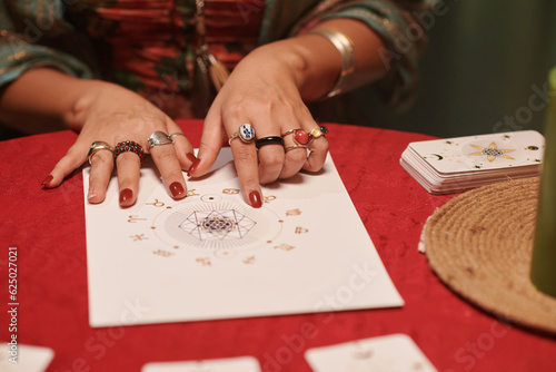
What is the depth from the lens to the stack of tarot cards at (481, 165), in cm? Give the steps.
Edge pixels: (401, 165), (543, 150)
True size across the view ≈ 17.3 cm
Size in pixels = √((543 - 401)² + (165 - 150)²) = 143 px
Focal length ≈ 600 px
Distance = focal length × true size / size in pixels = 600 × 17.3 / 143 = 72.6 cm
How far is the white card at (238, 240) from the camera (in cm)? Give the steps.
Edge pixels: (88, 321), (403, 299)
True size across the view ≈ 29.8 cm
Size in pixels = √((403 - 88)² + (321 - 299)²) = 316 px
Distance = focal length × true size / size in pixels = 600 × 29.8 / 316 = 56.6 cm
